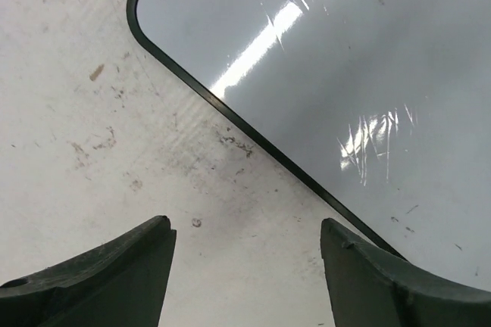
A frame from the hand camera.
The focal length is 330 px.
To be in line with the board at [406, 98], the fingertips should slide 8.7 cm right.
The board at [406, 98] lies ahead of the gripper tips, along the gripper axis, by 6.9 cm.
